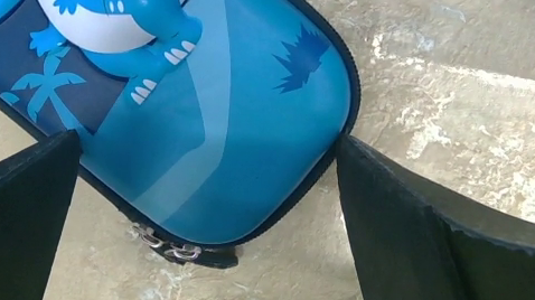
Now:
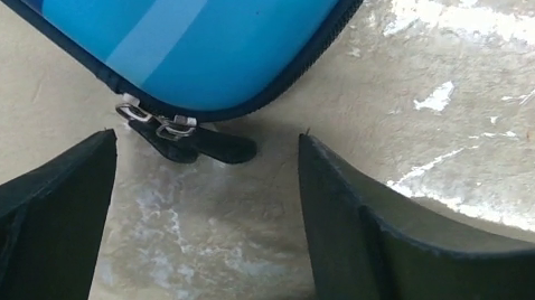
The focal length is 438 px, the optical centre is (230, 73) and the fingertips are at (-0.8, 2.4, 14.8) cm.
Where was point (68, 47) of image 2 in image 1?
[95, 184]
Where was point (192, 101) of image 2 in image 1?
[199, 237]
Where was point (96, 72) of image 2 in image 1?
[119, 206]
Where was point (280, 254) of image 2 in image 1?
out of view
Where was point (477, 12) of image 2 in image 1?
[420, 164]
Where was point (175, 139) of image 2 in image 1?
[180, 259]
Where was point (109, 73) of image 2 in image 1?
[130, 209]
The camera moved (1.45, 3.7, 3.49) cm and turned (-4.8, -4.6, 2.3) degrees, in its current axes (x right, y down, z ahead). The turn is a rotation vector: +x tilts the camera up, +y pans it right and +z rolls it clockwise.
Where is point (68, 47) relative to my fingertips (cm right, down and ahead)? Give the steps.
Same point in image 1: (95, 184)
Lens distortion: small
With the camera's turn undone = (95, 184) rotated by (4.8, 4.6, -2.3) degrees = (138, 148)
Parallax in y = 148 − 47 = 101 px
Pixels from centre = 148 − 73 = 75 px
Depth = (focal length × move down − pixels from centre × move ahead) / parallax = (438 × 3.7 − 75 × 3.49) / 101 = (1620.6 − 261.75) / 101 = 1358.85 / 101 = 13.5 cm
Right of the camera = (x − centre x) × depth / focal length = (68 − 230) × 13.5 / 438 = -5.0 cm
Down from the camera = (y − centre y) × depth / focal length = (47 − 73) × 13.5 / 438 = -0.8 cm
From the fingertips = (right, down, depth) − fingertips = (-5.0, -0.8, 13.5) − (-0.8, 2.4, 14.8) = (-4.2, -3.2, -1.3) cm
If I closed now, would that point be between the fingertips? no
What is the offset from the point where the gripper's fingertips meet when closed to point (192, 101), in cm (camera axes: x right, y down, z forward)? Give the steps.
Same point in image 1: (199, 237)
Lens distortion: small
With the camera's turn undone = (199, 237) rotated by (4.8, 4.6, -2.3) degrees = (240, 196)
Parallax in y = 196 − 101 = 95 px
Pixels from centre = 196 − 73 = 123 px
Depth = (focal length × move down − pixels from centre × move ahead) / parallax = (438 × 3.7 − 123 × 3.49) / 95 = (1620.6 − 429.27) / 95 = 1191.33 / 95 = 12.5 cm
Right of the camera = (x − centre x) × depth / focal length = (192 − 230) × 12.5 / 438 = -1.1 cm
Down from the camera = (y − centre y) × depth / focal length = (101 − 73) × 12.5 / 438 = 0.8 cm
From the fingertips = (right, down, depth) − fingertips = (-1.1, 0.8, 12.5) − (-0.8, 2.4, 14.8) = (-0.3, -1.6, -2.3) cm
If I closed now, would that point be between the fingertips? no
